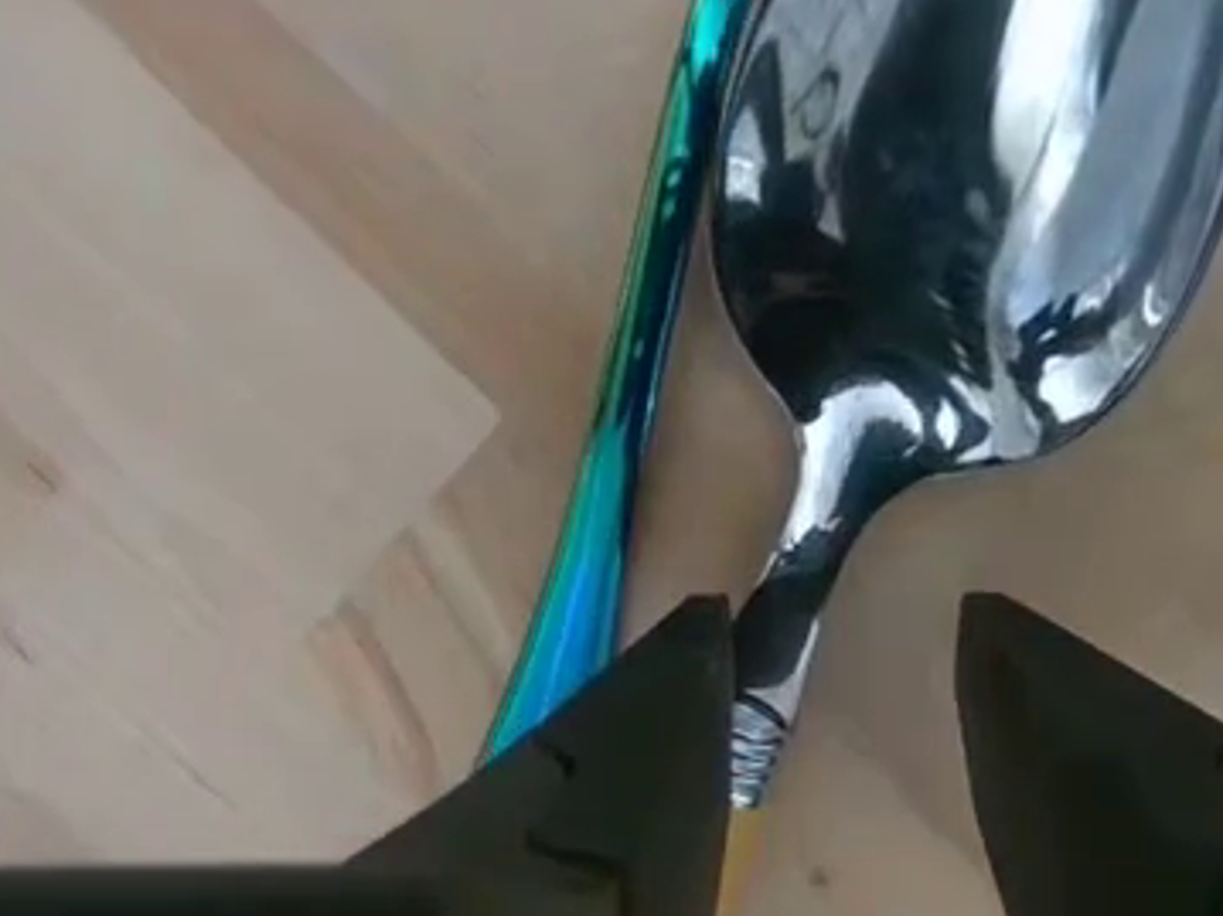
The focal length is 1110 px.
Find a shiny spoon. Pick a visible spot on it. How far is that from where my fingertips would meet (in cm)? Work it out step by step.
Where the fingertips would meet: at (864, 635), depth ≈ 10.9 cm
Shiny spoon: at (1006, 49), depth ≈ 8.7 cm
Ahead = object depth - fingertip depth = 8.7 - 10.9 = -2.2 cm
Right of the fingertips ≈ 0.9 cm
Down from the fingertips ≈ -5.0 cm
Straight-line distance = √(ahead² + right² + down²) = √((-2.2)² + 0.9² + (-5.0)²) = 5.5 cm
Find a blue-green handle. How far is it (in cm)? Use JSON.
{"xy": [567, 652], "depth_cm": 11.9}
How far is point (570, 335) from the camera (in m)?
0.111
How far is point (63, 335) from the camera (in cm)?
12.3
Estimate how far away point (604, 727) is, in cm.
7.4
